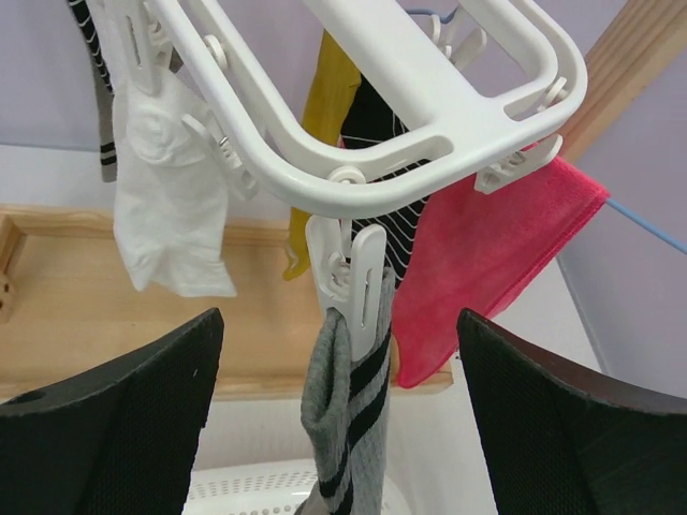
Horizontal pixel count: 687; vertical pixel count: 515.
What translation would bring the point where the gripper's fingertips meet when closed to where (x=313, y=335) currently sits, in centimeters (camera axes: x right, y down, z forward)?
(-3.5, 8.3, 41.7)

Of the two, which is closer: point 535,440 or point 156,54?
point 535,440

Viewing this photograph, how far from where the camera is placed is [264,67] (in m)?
0.583

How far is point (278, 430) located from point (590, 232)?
2.031ft

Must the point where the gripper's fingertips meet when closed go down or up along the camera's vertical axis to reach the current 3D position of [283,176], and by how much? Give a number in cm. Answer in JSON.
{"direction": "up", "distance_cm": 4.1}

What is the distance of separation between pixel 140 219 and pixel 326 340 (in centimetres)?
23.6

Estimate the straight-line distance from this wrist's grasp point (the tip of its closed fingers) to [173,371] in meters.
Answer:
0.060

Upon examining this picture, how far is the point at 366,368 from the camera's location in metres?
0.150

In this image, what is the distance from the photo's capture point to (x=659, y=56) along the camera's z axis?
9.73 inches

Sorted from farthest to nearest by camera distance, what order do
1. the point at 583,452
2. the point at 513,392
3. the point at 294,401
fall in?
1. the point at 294,401
2. the point at 513,392
3. the point at 583,452

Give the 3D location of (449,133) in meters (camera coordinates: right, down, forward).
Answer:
(0.031, -0.036, 0.120)

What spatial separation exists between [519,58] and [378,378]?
13.2 cm

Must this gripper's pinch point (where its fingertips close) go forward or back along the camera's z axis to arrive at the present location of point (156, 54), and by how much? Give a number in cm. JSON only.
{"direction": "forward", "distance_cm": 5.7}

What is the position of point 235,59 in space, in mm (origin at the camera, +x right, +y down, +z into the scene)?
(-31, -59, 124)

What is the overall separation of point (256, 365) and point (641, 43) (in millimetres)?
480

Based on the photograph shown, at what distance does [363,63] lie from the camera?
0.139m

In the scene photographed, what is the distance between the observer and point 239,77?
0.122m

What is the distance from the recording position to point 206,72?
11.9 centimetres

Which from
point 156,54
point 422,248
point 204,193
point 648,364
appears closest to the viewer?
point 156,54

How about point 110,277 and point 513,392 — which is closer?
point 513,392

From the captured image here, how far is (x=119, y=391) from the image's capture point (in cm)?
8.2

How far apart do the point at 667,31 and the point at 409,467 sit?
0.482 metres

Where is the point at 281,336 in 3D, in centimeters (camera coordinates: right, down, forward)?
(-7.9, 10.3, 55.5)

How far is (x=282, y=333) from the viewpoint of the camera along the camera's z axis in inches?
21.97

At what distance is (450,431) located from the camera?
54.3cm

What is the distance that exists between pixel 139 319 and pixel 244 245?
0.171m

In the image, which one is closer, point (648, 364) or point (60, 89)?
point (60, 89)
